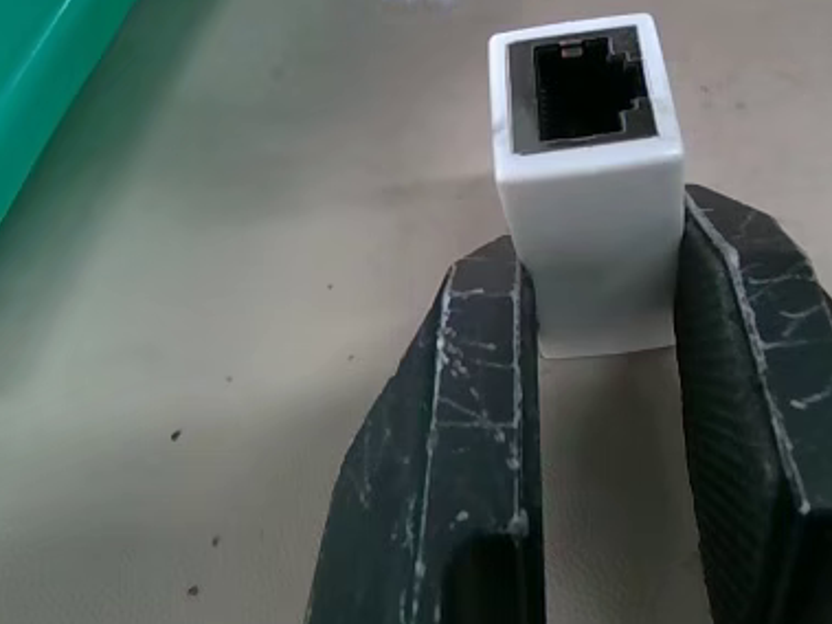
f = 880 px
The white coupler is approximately 1.7 centimetres in width.
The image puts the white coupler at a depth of 8.1 centimetres.
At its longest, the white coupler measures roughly 3.8 centimetres.
